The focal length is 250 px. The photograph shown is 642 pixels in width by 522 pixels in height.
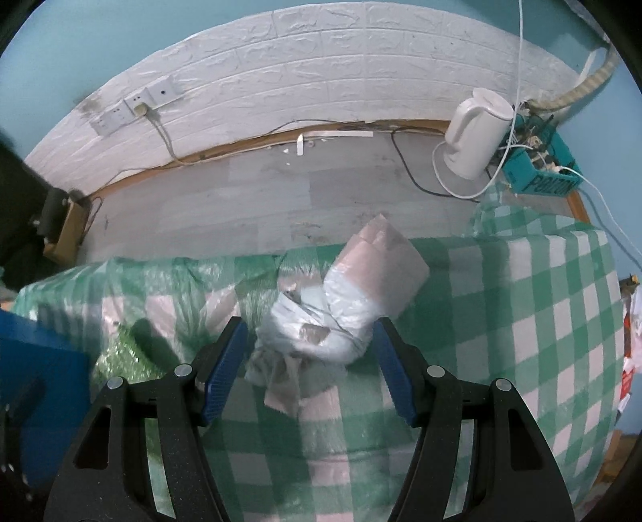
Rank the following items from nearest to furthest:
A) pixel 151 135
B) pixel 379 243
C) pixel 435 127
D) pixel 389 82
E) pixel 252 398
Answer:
pixel 379 243 < pixel 252 398 < pixel 389 82 < pixel 151 135 < pixel 435 127

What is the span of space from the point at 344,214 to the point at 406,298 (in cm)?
49.6

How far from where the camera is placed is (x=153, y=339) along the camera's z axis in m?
0.161

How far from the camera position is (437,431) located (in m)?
0.048

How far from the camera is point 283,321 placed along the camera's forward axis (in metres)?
0.122

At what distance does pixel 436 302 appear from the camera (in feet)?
0.505

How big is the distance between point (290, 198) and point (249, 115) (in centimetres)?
27.3

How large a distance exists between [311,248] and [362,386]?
101 mm

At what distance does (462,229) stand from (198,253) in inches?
27.54

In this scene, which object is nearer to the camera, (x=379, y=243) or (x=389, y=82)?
(x=379, y=243)

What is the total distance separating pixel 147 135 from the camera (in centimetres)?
57.4

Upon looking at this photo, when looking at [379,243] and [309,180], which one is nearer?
[379,243]

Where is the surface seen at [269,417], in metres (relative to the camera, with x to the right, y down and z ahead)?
(-0.029, 0.110, 0.147)

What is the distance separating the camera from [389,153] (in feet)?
2.115

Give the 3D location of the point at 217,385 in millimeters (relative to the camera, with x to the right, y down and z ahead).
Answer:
(-32, 44, 74)

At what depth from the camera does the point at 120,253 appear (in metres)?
0.653

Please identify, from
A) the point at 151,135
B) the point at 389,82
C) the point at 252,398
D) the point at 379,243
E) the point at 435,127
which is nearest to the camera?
the point at 379,243

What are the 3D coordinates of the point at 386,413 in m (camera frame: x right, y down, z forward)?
(0.053, 0.107, 0.143)

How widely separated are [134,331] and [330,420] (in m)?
0.168

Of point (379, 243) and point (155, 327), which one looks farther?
point (155, 327)

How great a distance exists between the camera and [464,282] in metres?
0.152

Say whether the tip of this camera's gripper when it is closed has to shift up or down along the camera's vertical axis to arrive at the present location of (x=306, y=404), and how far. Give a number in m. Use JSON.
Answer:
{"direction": "down", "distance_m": 0.062}

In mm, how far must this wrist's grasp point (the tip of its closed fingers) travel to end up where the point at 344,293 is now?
26

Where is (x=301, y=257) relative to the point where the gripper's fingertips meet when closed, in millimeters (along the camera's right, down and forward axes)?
(-7, -38, 35)

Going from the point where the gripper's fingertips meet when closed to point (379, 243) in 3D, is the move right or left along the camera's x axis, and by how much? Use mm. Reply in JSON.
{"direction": "right", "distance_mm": 34}

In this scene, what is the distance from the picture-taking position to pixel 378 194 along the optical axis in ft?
1.999

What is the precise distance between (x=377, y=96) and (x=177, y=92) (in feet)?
1.766
